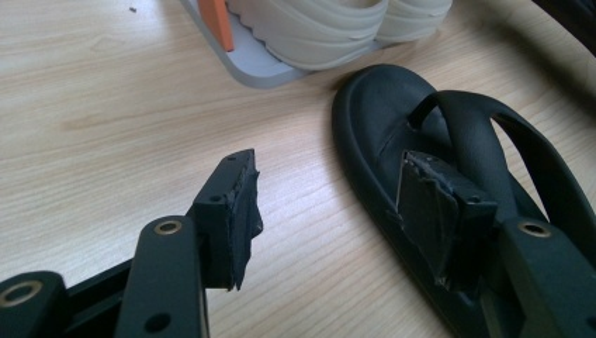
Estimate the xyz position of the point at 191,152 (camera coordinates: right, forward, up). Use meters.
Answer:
(-0.065, 0.186, 0.010)

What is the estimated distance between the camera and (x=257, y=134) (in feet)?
0.67

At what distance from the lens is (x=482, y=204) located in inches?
2.84

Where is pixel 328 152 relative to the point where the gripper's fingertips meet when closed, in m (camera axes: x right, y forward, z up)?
(0.011, 0.101, 0.013)

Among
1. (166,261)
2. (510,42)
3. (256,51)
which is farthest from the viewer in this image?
(510,42)

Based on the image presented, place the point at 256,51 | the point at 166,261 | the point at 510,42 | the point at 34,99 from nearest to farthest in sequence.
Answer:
the point at 166,261
the point at 34,99
the point at 256,51
the point at 510,42

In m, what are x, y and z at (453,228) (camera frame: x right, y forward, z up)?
(0.039, 0.076, -0.015)

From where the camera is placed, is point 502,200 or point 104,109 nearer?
point 502,200

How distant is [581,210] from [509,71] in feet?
0.66

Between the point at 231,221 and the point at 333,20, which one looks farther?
the point at 333,20

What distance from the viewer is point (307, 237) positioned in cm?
18.1

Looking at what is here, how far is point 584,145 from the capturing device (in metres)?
0.29

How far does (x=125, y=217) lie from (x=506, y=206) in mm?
199

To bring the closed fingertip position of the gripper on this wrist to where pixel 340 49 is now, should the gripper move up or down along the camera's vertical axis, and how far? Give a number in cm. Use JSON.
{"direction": "up", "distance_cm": 8.3}

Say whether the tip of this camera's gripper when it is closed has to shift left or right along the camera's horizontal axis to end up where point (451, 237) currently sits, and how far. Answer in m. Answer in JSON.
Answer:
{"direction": "right", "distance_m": 0.029}

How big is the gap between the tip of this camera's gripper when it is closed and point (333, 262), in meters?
0.09

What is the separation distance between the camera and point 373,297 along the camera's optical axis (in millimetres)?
175

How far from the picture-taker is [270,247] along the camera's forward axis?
0.567 ft

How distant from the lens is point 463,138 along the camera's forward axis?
0.17 metres

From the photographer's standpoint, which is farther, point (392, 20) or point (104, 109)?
point (392, 20)

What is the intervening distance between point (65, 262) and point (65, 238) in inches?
0.46

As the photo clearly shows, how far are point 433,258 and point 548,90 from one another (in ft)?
1.15

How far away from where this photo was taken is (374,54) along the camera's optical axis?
0.28 meters

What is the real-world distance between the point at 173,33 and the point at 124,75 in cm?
5.3

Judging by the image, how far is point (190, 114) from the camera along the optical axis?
19.8cm

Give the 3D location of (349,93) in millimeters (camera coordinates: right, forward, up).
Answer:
(36, 215, 53)

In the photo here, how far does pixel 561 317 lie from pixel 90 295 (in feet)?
0.28
